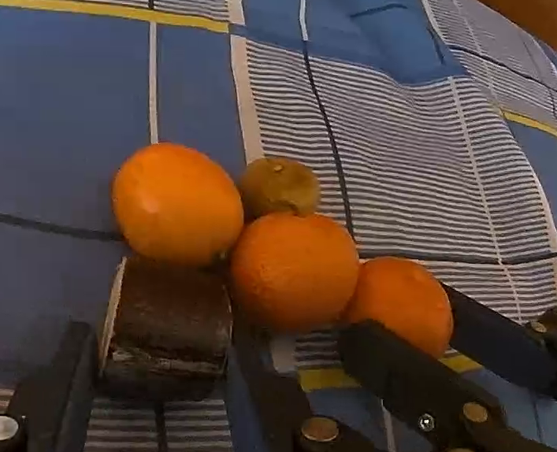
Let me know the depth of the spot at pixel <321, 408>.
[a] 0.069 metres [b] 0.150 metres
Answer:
b
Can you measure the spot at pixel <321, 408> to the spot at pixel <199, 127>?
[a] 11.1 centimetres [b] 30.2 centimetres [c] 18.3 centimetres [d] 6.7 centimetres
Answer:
a
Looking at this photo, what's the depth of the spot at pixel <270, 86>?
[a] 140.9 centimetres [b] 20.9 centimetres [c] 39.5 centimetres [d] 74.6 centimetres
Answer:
b
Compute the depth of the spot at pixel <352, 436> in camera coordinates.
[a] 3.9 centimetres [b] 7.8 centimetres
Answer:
b
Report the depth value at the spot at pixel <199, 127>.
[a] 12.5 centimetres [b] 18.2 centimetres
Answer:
b
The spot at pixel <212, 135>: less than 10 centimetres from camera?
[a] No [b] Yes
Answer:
a
